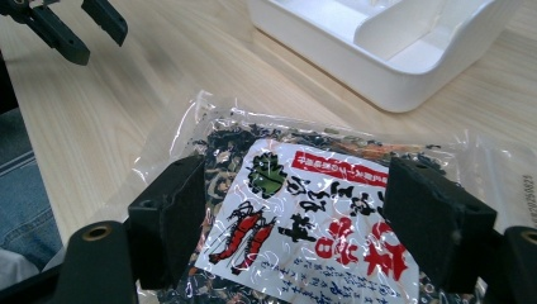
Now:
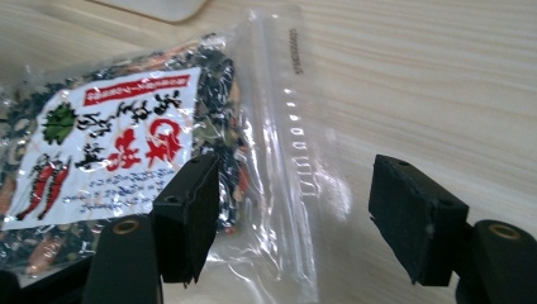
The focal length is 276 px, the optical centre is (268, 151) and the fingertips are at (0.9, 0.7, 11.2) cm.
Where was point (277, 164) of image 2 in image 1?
out of view
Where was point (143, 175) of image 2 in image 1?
[360, 281]
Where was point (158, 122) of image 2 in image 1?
[384, 227]
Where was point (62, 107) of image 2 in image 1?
[268, 157]
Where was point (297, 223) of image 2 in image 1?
out of view
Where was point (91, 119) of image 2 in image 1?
[300, 185]
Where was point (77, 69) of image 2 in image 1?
[284, 121]
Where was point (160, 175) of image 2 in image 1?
[382, 291]
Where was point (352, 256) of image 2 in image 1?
out of view
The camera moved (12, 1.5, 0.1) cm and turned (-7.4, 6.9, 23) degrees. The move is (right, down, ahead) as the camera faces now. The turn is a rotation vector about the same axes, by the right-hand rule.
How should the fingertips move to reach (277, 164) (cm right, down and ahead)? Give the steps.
Same point in image 1: out of view, so can't triangulate
Depth ≈ 15.4 cm
Right of the camera = (x - centre x) · depth / focal length = (277 - 268) · 15.4 / 276 = 0.5 cm
Down from the camera = (y - centre y) · depth / focal length = (164 - 151) · 15.4 / 276 = 0.7 cm
Offset = (right, down, depth) - fingertips = (0.5, 0.7, 15.4) - (0.9, 0.7, 11.2) = (-0.4, 0.0, 4.2) cm
Would closing now pinch that exact spot? no
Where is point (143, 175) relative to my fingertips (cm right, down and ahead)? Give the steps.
Same point in image 1: (360, 281)
Lens distortion: small
Without the rotation = (360, 281) rotated by (7.4, -6.9, -23) degrees = (355, 201)
Shift in x = 355 - 143 = 212 px
Pixels from centre = 355 - 268 = 87 px
Depth = (focal length · move right - pixels from centre · move ahead) / shift = (276 · 12 - 87 · 0.1) / 212 = (3312 - 8.7) / 212 = 3303.3 / 212 = 15.6 cm
Right of the camera = (x - centre x) · depth / focal length = (143 - 268) · 15.6 / 276 = -7.1 cm
Down from the camera = (y - centre y) · depth / focal length = (175 - 151) · 15.6 / 276 = 1.4 cm
Offset = (right, down, depth) - fingertips = (-7.1, 1.4, 15.6) - (0.9, 0.7, 11.2) = (-8.0, 0.7, 4.4) cm
Would closing now pinch that exact spot? no
